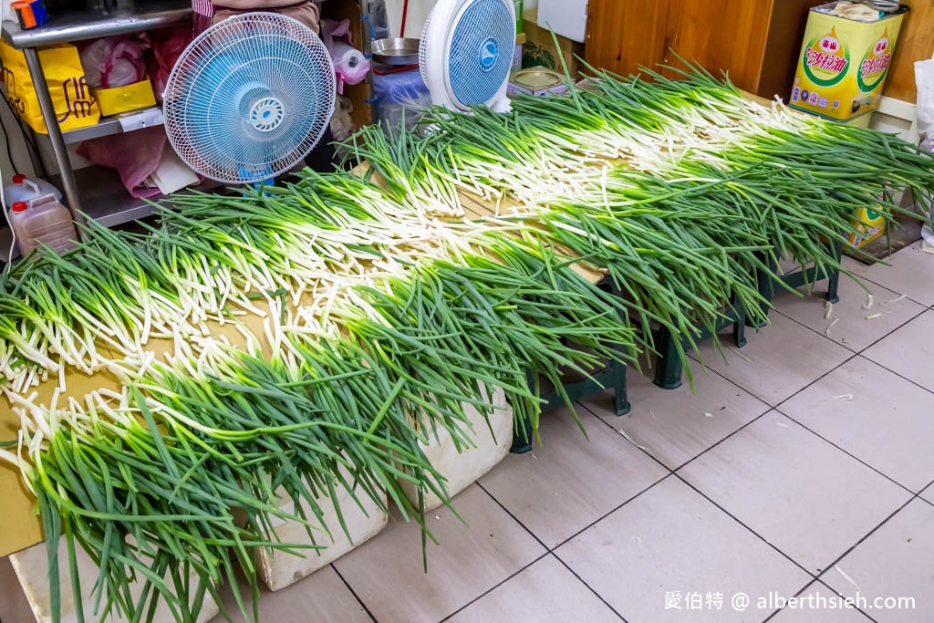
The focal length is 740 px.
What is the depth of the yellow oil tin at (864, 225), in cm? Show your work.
Opposite edges: (868, 208), (856, 248)
Real size ≈ 16.3 cm
Apparent size = √((868 − 856)² + (248 − 208)²) = 42 px
Distance = focal length × real size / apparent size = 740 × 16.3 / 42 = 287.2 cm
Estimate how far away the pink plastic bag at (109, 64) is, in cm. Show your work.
Opposite edges: (78, 48), (149, 48)
Real size ≈ 21.7 cm
Apparent size = 149 − 78 = 71 px
Distance = focal length × real size / apparent size = 740 × 21.7 / 71 = 226.2 cm
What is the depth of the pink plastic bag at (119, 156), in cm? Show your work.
Opposite edges: (76, 149), (164, 149)
Real size ≈ 29.9 cm
Apparent size = 164 − 76 = 88 px
Distance = focal length × real size / apparent size = 740 × 29.9 / 88 = 251.4 cm
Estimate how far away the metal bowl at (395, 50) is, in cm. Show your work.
Opposite edges: (371, 51), (418, 51)
Real size ≈ 17.9 cm
Apparent size = 418 − 371 = 47 px
Distance = focal length × real size / apparent size = 740 × 17.9 / 47 = 281.8 cm
